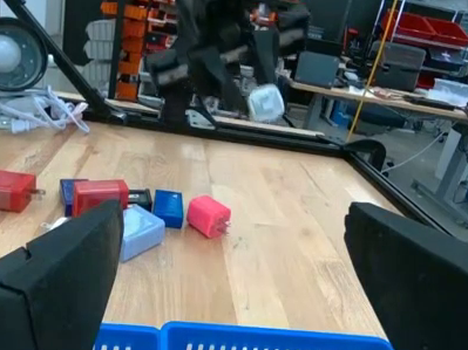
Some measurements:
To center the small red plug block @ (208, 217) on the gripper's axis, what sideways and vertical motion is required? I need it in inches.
right 0.2in, then down 6.5in
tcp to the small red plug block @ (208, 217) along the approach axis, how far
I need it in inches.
10.8in
